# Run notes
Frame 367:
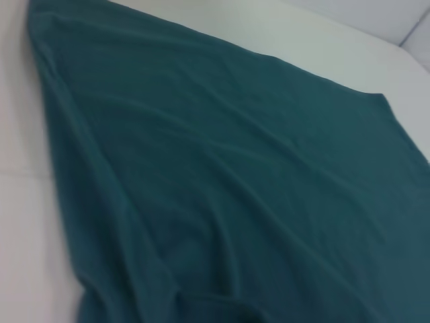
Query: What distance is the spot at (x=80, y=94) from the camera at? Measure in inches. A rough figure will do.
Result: around 14 inches
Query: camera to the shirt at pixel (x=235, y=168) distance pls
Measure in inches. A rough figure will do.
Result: around 15 inches
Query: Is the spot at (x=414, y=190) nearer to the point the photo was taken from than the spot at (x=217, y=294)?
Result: no
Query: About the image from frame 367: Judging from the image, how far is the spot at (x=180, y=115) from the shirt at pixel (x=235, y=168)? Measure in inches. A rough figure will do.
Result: around 3 inches
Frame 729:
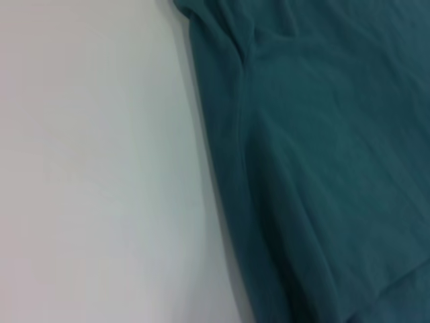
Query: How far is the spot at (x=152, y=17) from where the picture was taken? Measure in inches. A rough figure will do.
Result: around 12 inches
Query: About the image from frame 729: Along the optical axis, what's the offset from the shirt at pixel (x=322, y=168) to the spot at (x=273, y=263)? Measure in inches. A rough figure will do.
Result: around -2 inches
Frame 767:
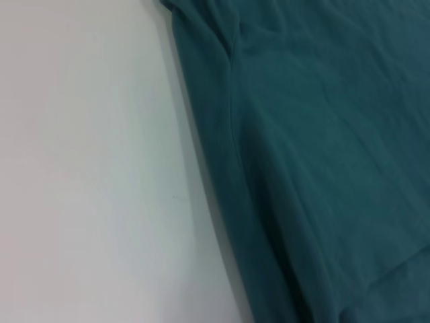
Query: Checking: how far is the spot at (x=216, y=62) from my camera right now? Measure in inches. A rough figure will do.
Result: around 11 inches
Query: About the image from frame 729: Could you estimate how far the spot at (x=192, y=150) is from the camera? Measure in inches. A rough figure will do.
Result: around 10 inches
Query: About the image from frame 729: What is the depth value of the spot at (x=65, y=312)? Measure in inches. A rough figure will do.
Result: around 7 inches
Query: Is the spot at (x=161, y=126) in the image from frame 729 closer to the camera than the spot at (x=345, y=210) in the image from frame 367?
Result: yes
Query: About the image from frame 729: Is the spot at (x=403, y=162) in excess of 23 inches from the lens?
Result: no
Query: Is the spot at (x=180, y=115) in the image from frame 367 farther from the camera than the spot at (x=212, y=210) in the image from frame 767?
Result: yes
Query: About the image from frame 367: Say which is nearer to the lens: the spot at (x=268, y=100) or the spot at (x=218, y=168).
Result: the spot at (x=218, y=168)
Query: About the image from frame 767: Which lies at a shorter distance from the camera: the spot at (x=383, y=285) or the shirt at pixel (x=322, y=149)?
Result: the spot at (x=383, y=285)
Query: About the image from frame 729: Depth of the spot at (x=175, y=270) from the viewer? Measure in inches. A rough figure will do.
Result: around 8 inches
